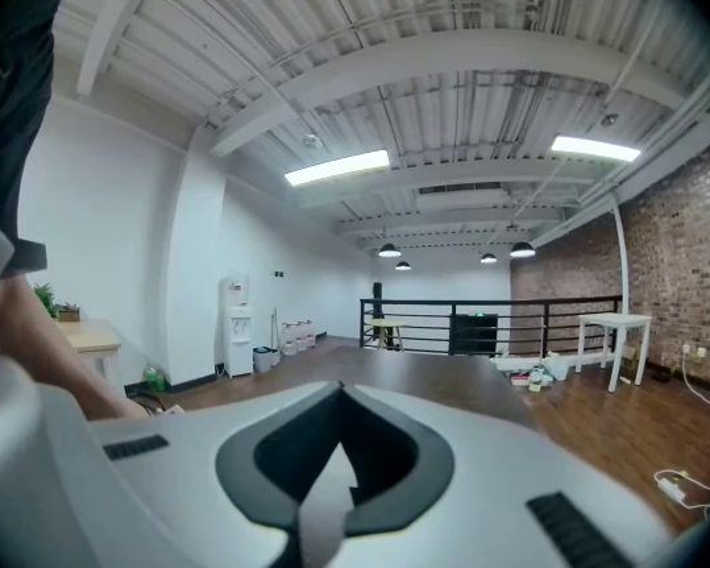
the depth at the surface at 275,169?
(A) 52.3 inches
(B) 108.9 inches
B

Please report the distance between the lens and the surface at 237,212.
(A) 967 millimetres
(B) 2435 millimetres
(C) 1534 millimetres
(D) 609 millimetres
B

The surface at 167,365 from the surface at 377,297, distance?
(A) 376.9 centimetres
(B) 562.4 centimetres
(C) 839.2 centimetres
A

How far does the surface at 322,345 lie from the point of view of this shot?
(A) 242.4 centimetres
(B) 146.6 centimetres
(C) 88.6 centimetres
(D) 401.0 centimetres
D

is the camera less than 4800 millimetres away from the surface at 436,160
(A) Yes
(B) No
A

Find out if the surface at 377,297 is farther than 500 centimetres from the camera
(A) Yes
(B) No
B

